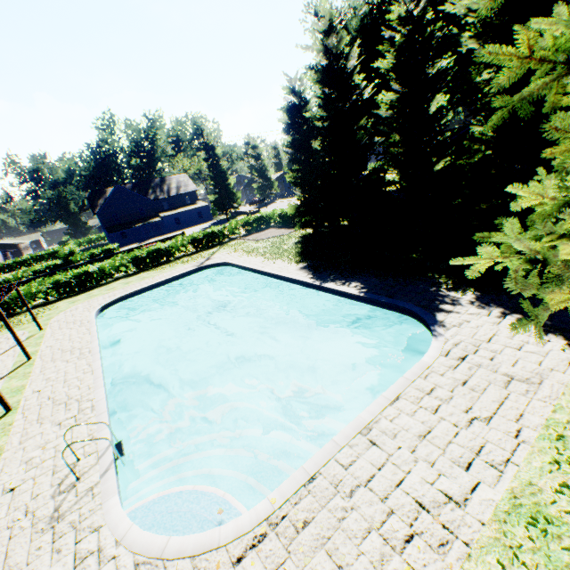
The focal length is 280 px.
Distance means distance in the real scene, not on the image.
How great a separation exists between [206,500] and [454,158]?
57.7ft

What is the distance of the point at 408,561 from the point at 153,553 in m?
4.08

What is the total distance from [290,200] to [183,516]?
2471 inches

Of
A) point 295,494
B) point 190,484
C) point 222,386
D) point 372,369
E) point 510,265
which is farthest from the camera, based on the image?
point 222,386

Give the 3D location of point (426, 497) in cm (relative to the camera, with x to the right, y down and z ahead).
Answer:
(232, 350, 469)

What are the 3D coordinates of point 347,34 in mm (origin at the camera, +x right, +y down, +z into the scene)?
(6871, -27435, 31188)

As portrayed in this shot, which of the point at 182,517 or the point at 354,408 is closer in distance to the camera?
the point at 182,517

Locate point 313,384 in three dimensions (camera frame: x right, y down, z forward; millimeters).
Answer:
(1070, 3787, 10867)

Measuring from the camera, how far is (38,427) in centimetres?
873

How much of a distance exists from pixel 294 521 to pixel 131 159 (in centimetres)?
7687

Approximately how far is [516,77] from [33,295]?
104 feet

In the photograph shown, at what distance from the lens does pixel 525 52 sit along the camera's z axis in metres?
4.63

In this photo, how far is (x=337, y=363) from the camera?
1166 cm

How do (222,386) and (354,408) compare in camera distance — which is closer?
(354,408)

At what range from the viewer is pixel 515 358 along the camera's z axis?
6984 mm

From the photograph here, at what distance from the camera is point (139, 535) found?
5.12 metres

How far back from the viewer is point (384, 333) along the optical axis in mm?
11844

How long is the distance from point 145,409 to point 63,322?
10.4 meters

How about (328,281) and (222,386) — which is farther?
(328,281)

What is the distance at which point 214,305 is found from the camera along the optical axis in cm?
2322

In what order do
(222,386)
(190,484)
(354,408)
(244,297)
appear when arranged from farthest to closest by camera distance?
(244,297) → (222,386) → (354,408) → (190,484)

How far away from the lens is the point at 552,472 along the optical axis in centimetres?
462

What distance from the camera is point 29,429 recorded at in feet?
28.7
